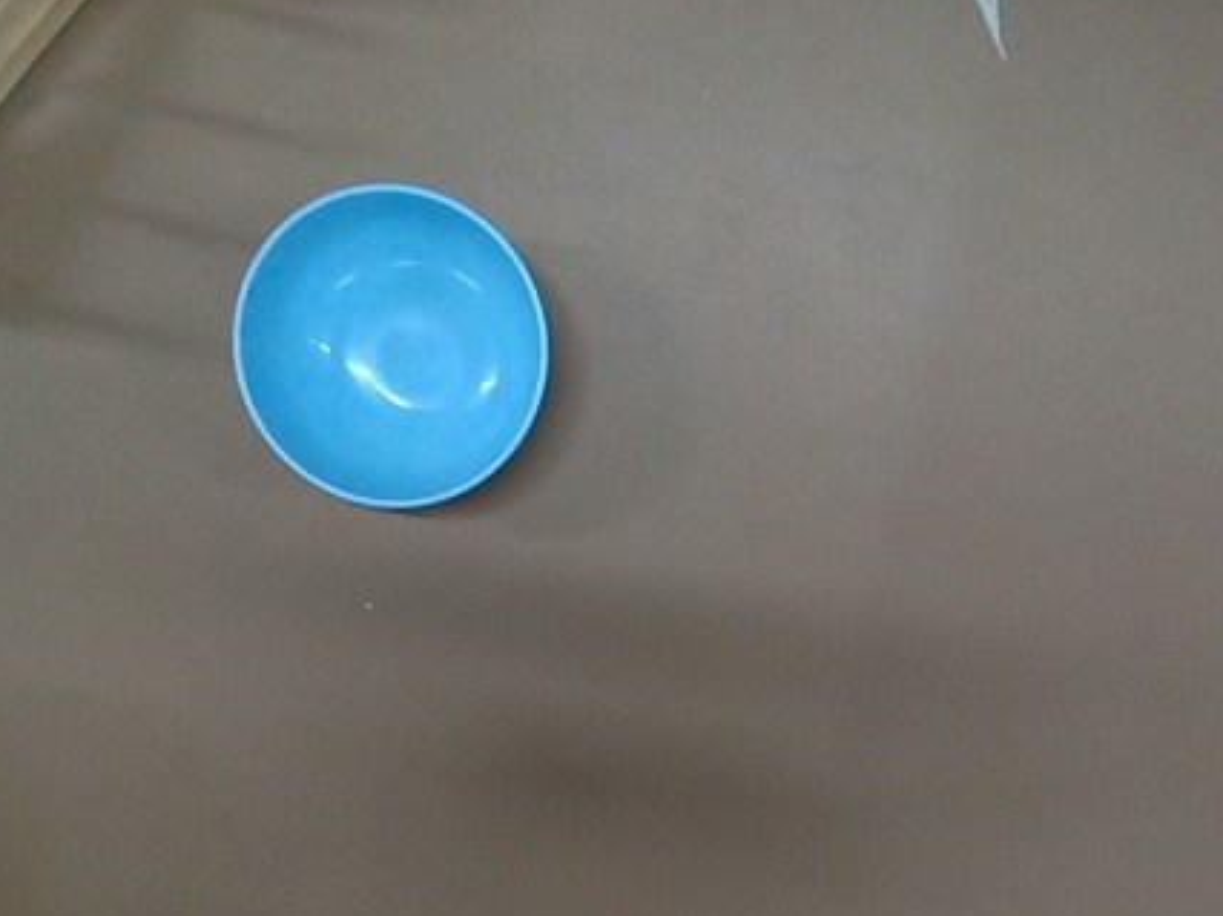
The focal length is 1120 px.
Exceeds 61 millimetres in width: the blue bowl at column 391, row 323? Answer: Yep
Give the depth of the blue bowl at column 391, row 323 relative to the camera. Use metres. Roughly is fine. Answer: 0.50
